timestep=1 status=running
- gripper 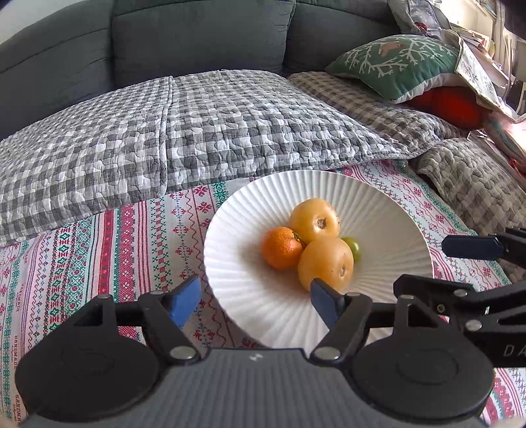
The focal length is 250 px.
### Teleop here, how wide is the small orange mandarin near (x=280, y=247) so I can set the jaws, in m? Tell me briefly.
0.036 meters, roughly.

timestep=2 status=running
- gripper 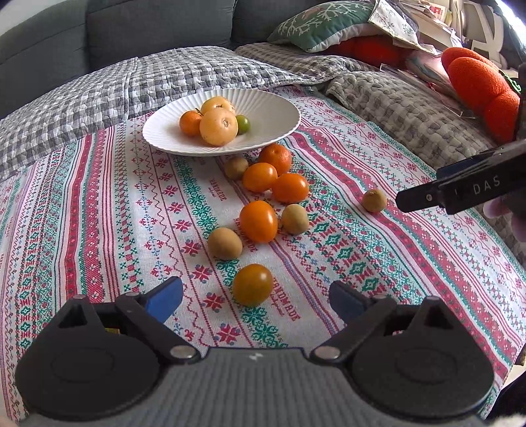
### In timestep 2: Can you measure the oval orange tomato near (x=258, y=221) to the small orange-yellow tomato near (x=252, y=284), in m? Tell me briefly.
Looks like 0.058 meters.

